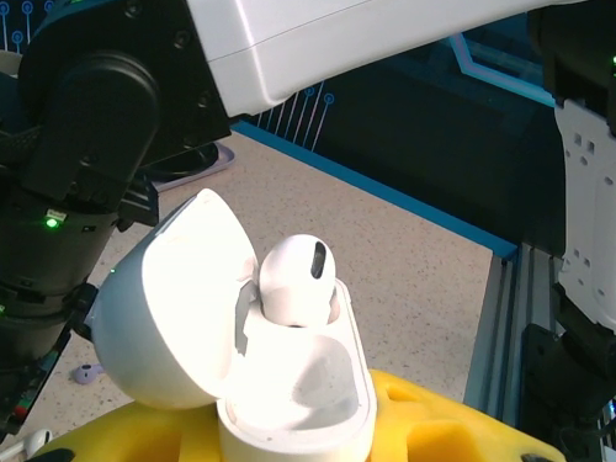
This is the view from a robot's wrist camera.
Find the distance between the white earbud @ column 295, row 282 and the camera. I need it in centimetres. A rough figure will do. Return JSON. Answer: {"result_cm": 8}
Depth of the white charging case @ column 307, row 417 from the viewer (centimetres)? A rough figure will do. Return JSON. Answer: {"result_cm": 7}
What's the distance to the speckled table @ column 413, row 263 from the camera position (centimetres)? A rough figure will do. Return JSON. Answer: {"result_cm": 62}
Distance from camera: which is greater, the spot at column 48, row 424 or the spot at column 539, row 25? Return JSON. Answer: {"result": "spot at column 48, row 424"}
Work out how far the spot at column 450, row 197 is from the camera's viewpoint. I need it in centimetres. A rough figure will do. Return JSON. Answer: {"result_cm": 77}
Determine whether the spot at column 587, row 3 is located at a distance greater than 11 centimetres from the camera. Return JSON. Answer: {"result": true}
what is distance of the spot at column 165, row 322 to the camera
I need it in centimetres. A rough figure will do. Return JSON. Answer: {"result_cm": 7}
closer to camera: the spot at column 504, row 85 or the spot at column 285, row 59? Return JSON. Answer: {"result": "spot at column 285, row 59"}
